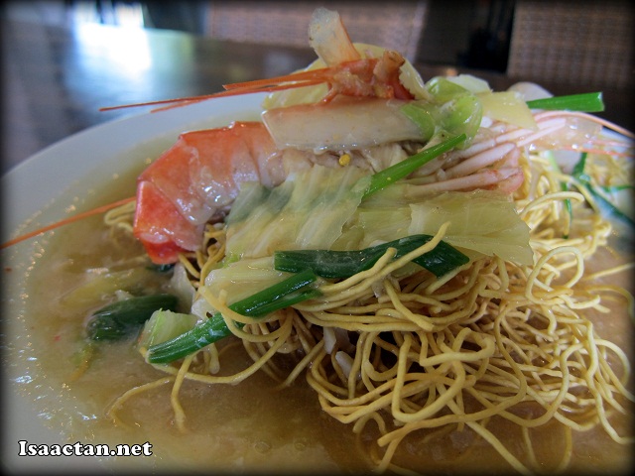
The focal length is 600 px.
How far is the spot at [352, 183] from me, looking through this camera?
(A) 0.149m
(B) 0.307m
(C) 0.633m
A

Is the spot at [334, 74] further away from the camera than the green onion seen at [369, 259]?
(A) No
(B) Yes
B

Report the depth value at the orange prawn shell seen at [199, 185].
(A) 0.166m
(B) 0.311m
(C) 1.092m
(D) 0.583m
A

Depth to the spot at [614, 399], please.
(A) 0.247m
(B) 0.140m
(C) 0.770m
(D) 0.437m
B

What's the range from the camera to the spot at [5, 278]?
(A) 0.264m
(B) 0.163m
B

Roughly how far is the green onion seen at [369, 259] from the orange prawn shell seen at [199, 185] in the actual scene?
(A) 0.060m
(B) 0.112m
A

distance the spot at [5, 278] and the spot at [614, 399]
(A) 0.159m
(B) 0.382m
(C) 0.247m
A

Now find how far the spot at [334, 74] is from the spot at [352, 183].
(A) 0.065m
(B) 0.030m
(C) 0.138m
B

